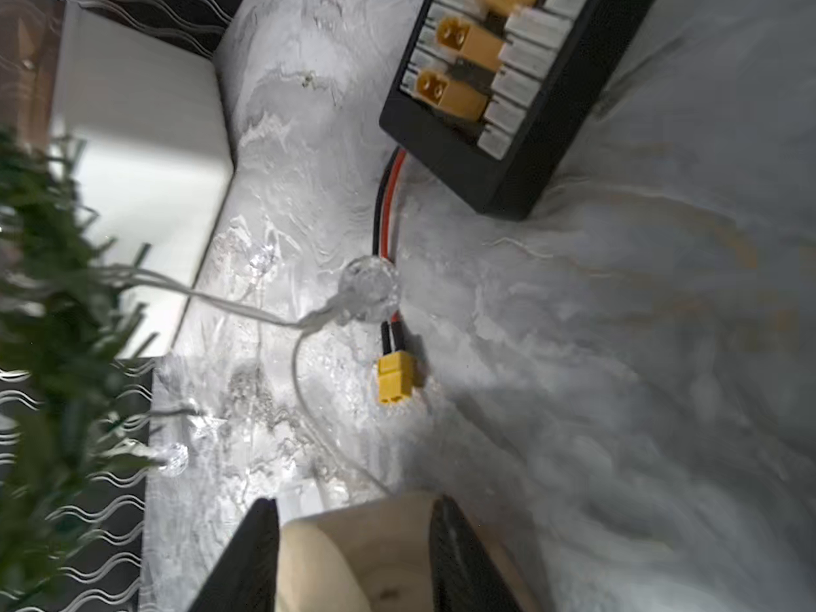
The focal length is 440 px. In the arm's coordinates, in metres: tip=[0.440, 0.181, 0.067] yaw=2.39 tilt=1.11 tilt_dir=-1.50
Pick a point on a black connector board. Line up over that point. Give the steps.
Black connector board: at (532, 48)
Spot straight below the gripper: (526, 489)
Gap right in the picture ≈ 0.026 m
Gap up in the picture ≈ 0.107 m
Picture right, in the arm's axes = (cos(yaw), sin(yaw)) = (cos(2.39), sin(2.39)) = (-0.731, 0.683)
Picture up, in the arm's axes = (-sin(yaw), cos(yaw)) = (-0.683, -0.731)
Move = gap right × picture right + gap up × picture up = 0.026 × (-0.731, 0.683) + 0.107 × (-0.683, -0.731) = (-0.092, -0.060) m
New position = tip + move = (0.440, 0.181) + (-0.092, -0.060) = (0.348, 0.121) m
Length of the move = √((-0.092)² + (-0.060)²) = 0.110 m
Lined up already (within 0.02 m)? 0.110 ≥ 0.02, so no
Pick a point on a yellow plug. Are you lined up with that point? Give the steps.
Yellow plug: at (394, 378)
Spot straight below the gripper: (526, 489)
Gap right in the picture ≈ -0.048 m
Gap up in the picture ≈ 0.028 m
Picture right, in the arm's axes = (cos(yaw), sin(yaw)) = (cos(2.39), sin(2.39)) = (-0.731, 0.683)
Picture up, in the arm's axes = (-sin(yaw), cos(yaw)) = (-0.683, -0.731)
Move = gap right × picture right + gap up × picture up = -0.048 × (-0.731, 0.683) + 0.028 × (-0.683, -0.731) = (0.016, -0.053) m
New position = tip + move = (0.440, 0.181) + (0.016, -0.053) = (0.456, 0.128) m
Length of the move = √(0.016² + (-0.053)²) = 0.055 m
Lined up (within 0.02 m)? 0.055 ≥ 0.02, so no
